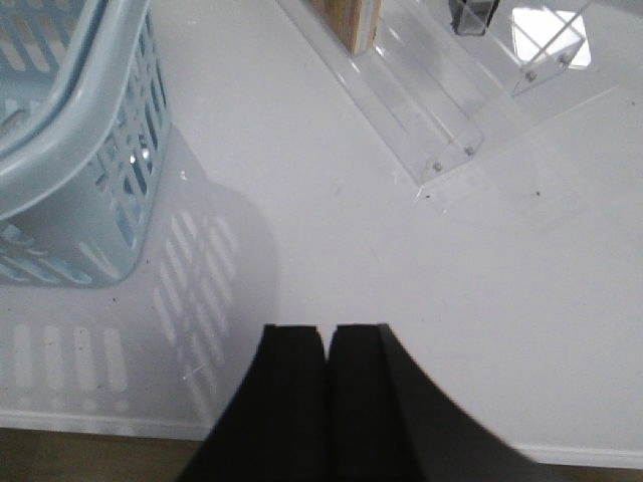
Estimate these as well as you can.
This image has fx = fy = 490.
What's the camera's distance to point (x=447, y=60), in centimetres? 45.2
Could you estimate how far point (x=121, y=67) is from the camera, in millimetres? 205
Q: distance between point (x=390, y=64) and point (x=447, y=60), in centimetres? 5.3
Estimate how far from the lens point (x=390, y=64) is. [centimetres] 44.8
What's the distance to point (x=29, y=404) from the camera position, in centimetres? 31.0
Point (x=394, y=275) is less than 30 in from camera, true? yep
